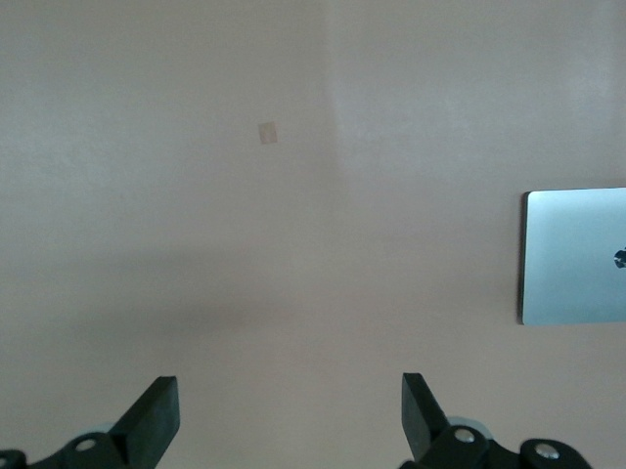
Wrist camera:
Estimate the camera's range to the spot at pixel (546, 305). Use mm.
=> 586 millimeters from the camera.
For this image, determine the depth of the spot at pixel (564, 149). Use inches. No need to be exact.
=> Around 22 inches.
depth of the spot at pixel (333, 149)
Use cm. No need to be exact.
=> It's about 55 centimeters away.
